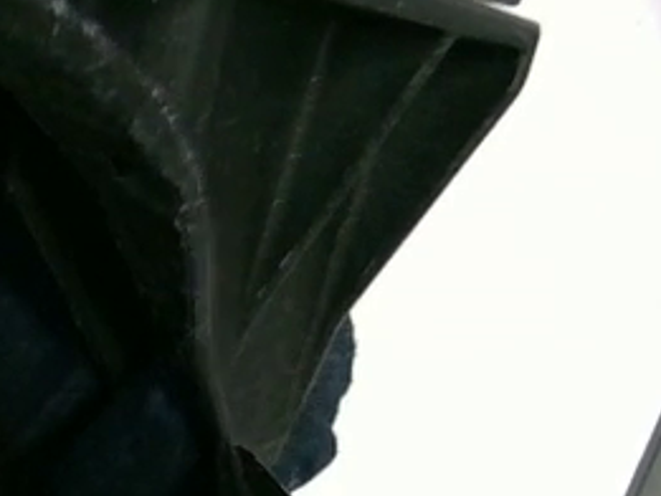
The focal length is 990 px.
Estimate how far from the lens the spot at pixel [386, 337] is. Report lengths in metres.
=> 0.238
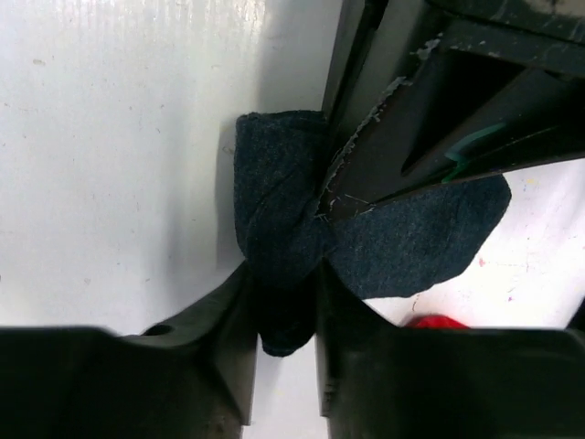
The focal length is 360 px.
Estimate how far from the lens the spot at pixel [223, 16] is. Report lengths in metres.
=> 0.114
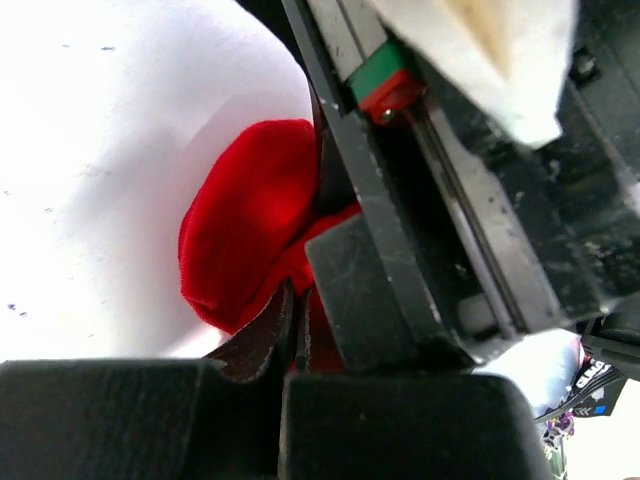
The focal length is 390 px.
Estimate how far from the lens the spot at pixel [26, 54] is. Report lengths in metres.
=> 0.096
